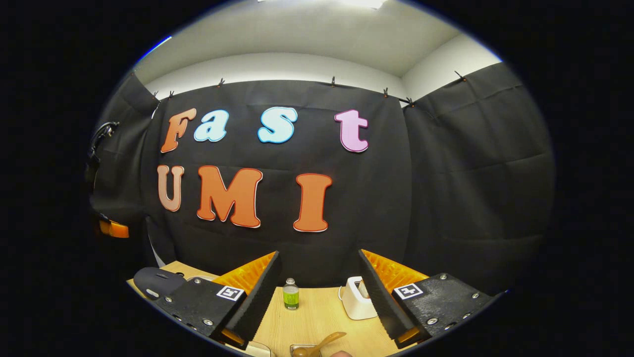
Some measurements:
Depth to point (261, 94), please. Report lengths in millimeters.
747
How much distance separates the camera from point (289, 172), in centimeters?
71.6
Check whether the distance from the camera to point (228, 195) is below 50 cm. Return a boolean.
false
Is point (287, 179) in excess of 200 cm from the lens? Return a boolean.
false
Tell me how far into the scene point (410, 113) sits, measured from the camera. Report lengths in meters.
1.010
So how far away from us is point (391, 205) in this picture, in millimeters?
776
